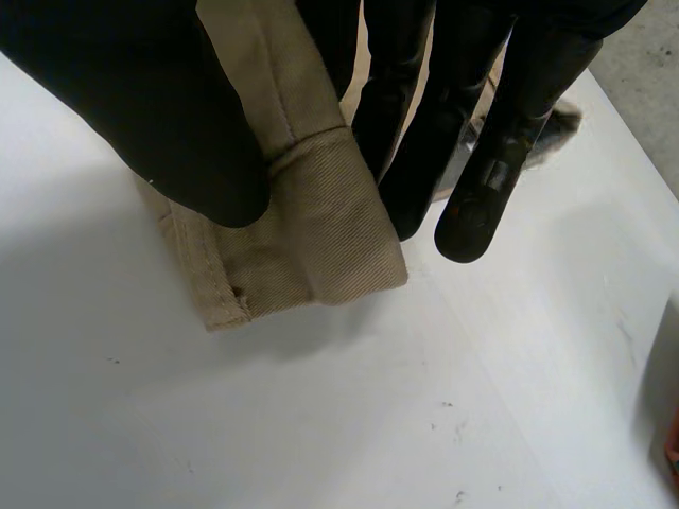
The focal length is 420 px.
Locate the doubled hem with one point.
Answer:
[308,233]

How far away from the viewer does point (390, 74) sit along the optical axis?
130mm

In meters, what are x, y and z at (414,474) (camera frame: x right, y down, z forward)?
(0.029, 0.083, 0.154)

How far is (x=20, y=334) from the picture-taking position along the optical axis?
10.8 centimetres

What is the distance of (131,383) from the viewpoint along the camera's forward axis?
0.117 metres

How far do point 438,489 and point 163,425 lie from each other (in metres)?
0.104

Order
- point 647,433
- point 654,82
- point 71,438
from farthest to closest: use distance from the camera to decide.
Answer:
1. point 654,82
2. point 647,433
3. point 71,438

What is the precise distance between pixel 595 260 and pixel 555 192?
0.197 feet

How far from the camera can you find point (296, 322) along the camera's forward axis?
0.505 ft

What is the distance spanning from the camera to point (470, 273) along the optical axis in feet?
0.732

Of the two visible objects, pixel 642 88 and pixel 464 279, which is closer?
pixel 464 279

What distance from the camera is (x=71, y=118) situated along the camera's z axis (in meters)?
0.139

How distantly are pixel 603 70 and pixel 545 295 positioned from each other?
0.493m

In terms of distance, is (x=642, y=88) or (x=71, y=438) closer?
(x=71, y=438)

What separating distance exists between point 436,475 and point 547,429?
81 millimetres

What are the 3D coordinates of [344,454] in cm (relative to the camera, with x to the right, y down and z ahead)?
(0.3, 7.0, 14.2)

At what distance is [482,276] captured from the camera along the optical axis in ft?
0.747

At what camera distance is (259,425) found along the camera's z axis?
131 mm
